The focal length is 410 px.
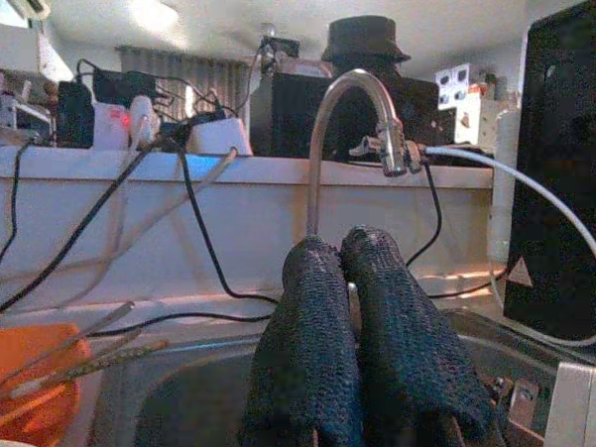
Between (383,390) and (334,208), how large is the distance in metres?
0.571

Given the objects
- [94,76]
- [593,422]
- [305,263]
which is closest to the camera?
[305,263]

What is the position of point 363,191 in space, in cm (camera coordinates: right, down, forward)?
(10.5, -5.0, 64.2)

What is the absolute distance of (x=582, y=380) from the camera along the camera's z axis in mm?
137

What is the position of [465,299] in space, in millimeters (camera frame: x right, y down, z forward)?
(303, 139, 711)

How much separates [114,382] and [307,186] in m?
0.328

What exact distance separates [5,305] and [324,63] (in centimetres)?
57.3

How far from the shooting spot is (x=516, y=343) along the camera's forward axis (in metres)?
0.545

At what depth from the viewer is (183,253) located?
1.774ft

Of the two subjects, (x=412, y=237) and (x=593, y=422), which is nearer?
(x=593, y=422)

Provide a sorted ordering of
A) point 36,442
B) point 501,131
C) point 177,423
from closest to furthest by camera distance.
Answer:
point 36,442 < point 177,423 < point 501,131

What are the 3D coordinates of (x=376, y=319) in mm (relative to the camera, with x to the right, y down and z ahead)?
(13, 17, 68)

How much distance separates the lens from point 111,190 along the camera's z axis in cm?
44.6

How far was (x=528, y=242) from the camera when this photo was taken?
23.25 inches

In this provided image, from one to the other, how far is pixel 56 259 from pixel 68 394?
0.143 m

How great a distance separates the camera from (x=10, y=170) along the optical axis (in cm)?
43.9

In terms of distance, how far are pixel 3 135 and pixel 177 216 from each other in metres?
0.201

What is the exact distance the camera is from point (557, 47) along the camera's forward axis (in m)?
0.537

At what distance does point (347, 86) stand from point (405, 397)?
17.70 inches

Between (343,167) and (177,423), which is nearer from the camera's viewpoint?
(177,423)

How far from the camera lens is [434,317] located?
6.7cm

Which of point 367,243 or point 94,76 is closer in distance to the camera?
point 367,243

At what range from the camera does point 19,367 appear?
0.364 m
